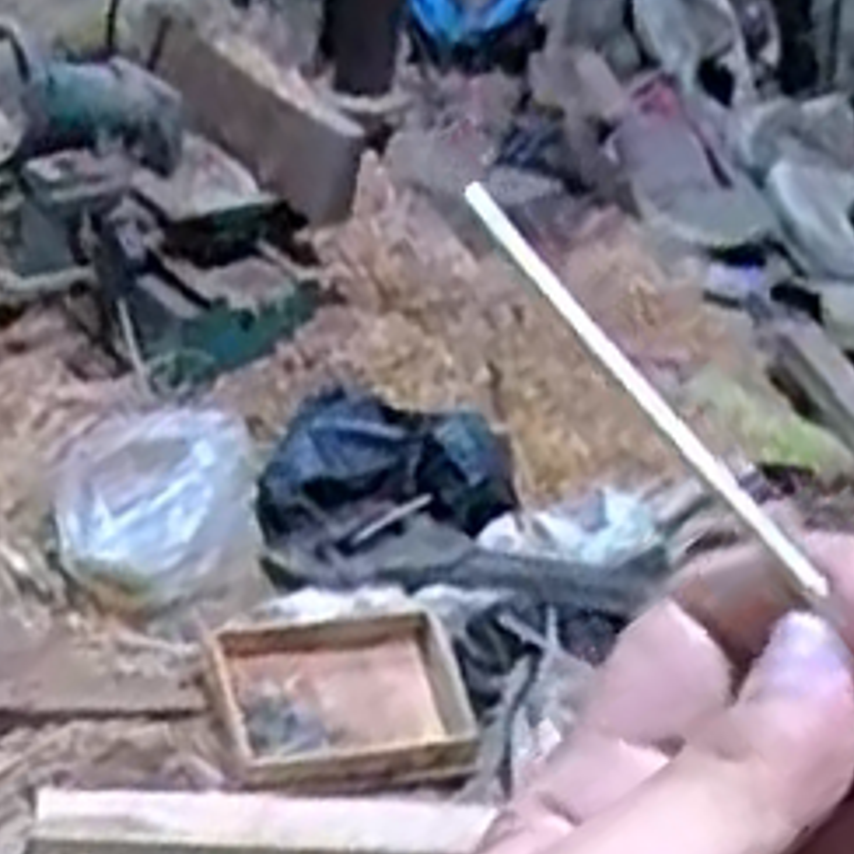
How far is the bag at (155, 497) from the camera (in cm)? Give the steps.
Endpoints: (155, 407), (155, 614)
Real size ≈ 15.2 cm
Apparent size = 614 - 407 = 207 px
Focal length ≈ 1960 px
Distance = focal length * real size / apparent size = 1960 * 15.2 / 207 = 143.9 cm
